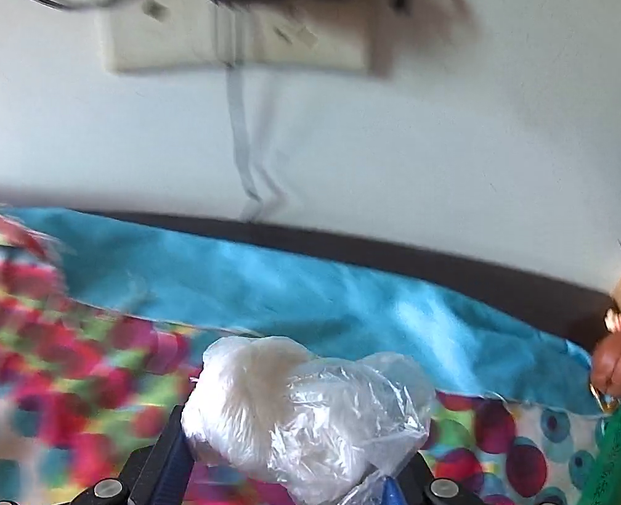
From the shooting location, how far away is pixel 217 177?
298 millimetres

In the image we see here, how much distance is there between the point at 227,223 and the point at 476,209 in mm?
204

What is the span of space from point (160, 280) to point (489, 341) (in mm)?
209

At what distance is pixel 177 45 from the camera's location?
0.734 ft

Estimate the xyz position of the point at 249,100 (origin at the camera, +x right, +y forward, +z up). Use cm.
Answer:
(-4.1, 25.4, 11.0)

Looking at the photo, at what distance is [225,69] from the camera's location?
242 mm

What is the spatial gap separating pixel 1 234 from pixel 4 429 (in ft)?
0.600

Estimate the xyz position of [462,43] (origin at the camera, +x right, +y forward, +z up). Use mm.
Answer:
(99, 206, 139)

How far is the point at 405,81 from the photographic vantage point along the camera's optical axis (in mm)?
231

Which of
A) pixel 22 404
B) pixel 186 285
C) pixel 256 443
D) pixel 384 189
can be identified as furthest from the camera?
pixel 384 189

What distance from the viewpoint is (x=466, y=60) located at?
213 mm

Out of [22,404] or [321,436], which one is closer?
[321,436]

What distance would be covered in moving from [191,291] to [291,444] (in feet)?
0.531

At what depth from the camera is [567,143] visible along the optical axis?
226 millimetres

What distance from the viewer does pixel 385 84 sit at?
235 millimetres

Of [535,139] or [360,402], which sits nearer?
[360,402]

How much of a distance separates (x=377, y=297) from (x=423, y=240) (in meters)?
0.100

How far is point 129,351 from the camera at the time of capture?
0.618 ft

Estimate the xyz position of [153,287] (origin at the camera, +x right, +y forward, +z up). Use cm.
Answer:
(-10.0, 22.7, -2.0)

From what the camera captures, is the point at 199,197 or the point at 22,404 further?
the point at 199,197

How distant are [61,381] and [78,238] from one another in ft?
0.419

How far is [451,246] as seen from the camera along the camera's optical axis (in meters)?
0.298

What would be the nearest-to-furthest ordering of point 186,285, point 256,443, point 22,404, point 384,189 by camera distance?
point 256,443, point 22,404, point 186,285, point 384,189
